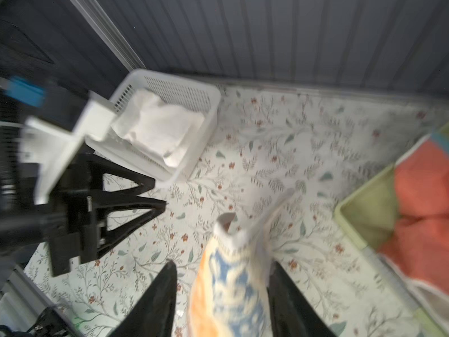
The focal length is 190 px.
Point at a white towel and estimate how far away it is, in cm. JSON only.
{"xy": [158, 126], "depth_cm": 58.8}
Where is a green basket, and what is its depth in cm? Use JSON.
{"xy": [367, 212], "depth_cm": 36.4}
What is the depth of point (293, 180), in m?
0.430
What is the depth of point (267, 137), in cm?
49.0
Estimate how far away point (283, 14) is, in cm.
40.7
